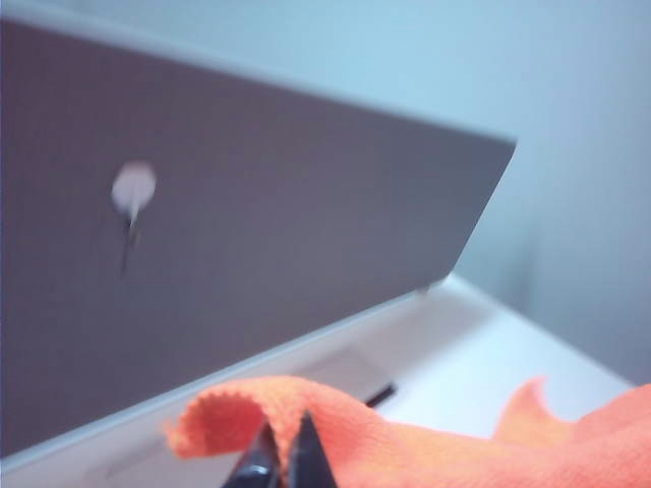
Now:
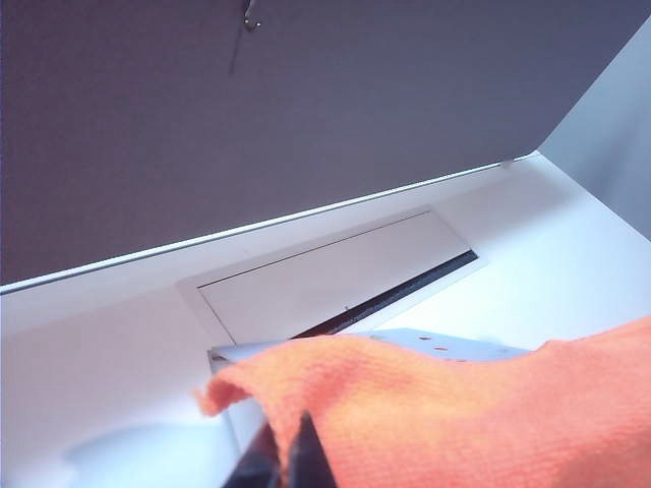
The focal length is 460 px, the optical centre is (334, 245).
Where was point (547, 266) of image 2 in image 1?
[469, 387]
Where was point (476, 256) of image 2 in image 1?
[397, 387]
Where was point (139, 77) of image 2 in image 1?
[33, 298]
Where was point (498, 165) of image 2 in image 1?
[414, 293]
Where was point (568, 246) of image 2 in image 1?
[488, 363]
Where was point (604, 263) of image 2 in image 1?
[525, 374]
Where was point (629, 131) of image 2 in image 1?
[529, 247]
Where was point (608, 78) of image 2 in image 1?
[500, 205]
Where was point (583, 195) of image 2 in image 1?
[499, 310]
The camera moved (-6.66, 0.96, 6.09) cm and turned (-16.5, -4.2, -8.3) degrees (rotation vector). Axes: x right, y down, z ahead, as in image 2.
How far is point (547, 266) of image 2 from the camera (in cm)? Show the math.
In image 1: (469, 387)
Lens distortion: small
Without the rotation = (469, 387) rotated by (16.5, 4.2, 8.3) degrees = (487, 272)
Disparity in x = 487 − 547 = -60 px
Pixels from centre = 487 − 334 = 153 px
Depth = (focal length × move right − pixels from centre × move ahead) / disparity = (460 × (-6.66) − 153 × 6.09) / (-60) = (-3063.6 − 931.77) / (-60) = -3995.37 / (-60) = 66.6 cm
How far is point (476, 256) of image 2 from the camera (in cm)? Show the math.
In image 1: (397, 387)
Lens distortion: small
Without the rotation = (397, 387) rotated by (16.5, 4.2, 8.3) degrees = (417, 261)
Disparity in x = 417 − 476 = -59 px
Pixels from centre = 417 − 334 = 83 px
Depth = (focal length × move right − pixels from centre × move ahead) / disparity = (460 × (-6.66) − 83 × 6.09) / (-59) = (-3063.6 − 505.47) / (-59) = -3569.07 / (-59) = 60.5 cm
